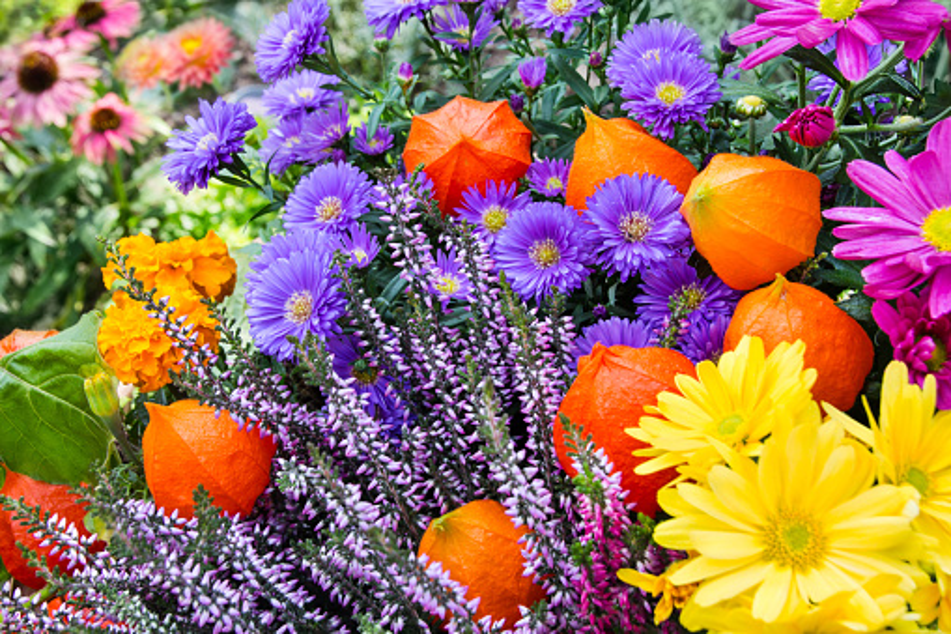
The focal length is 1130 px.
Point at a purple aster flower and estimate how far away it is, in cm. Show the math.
Pixel: (294, 296)
Opposite edges: (268, 354), (324, 236)
Span in pixels = sqrt((324 - 268)^2 + (354 - 236)^2) = 131 px
True span ≈ 4.9 cm
Distance = focal length * true span / span in pixels = 1130 * 4.9 / 131 = 42.3 cm
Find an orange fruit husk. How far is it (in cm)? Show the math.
Pixel: (621, 410)
Opposite edges: (624, 346), (626, 502)
Span in pixels = sqrt((626 - 624)^2 + (502 - 346)^2) = 156 px
True span ≈ 5.1 cm
Distance = focal length * true span / span in pixels = 1130 * 5.1 / 156 = 36.9 cm
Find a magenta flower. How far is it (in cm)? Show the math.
Pixel: (809, 126)
Opposite edges: (774, 131), (834, 122)
Span in pixels = sqrt((834 - 774)^2 + (131 - 122)^2) = 61 px
True span ≈ 2.1 cm
Distance = focal length * true span / span in pixels = 1130 * 2.1 / 61 = 38.9 cm
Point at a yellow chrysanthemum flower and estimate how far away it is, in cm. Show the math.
Pixel: (789, 524)
Opposite edges: (658, 543), (912, 507)
Span in pixels = sqrt((912 - 658)^2 + (543 - 507)^2) = 257 px
True span ≈ 7.2 cm
Distance = focal length * true span / span in pixels = 1130 * 7.2 / 257 = 31.7 cm
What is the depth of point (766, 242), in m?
0.389
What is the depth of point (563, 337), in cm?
40.6
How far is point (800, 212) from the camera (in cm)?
39.1
